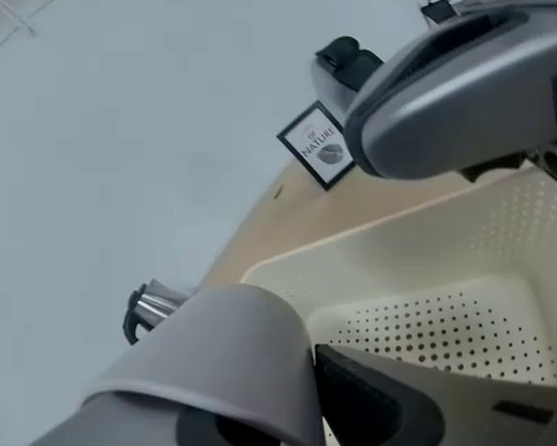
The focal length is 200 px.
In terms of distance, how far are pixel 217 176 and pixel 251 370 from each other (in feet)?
2.855

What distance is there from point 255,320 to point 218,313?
18 millimetres

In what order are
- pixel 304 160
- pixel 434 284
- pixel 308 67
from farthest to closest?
pixel 308 67, pixel 304 160, pixel 434 284

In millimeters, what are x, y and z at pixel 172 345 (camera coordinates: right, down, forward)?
(-41, 45, 66)

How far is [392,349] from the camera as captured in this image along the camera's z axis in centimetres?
20.1

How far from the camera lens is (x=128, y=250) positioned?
69.8cm

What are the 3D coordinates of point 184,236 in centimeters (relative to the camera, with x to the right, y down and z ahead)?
(-38.5, 5.0, 81.0)

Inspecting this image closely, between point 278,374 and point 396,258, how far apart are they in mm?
207

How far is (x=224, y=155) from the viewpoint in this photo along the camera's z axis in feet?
2.835

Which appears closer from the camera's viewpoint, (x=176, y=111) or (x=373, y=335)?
(x=373, y=335)

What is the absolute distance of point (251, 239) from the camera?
74.5 cm

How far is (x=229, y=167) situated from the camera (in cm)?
88.3

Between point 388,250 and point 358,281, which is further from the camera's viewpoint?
point 358,281

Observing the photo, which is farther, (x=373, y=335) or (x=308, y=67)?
(x=308, y=67)

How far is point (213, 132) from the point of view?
0.831m

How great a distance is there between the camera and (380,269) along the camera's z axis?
0.766 feet

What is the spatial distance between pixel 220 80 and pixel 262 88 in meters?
0.205

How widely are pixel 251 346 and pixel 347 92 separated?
1.460 m

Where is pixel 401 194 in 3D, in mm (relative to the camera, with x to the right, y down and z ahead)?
(260, -66, 390)

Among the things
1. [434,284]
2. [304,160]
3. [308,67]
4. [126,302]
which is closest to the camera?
[434,284]

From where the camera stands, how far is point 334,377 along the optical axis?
7.1 centimetres

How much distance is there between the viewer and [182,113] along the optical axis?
75.5 cm

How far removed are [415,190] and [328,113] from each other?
1.095 feet
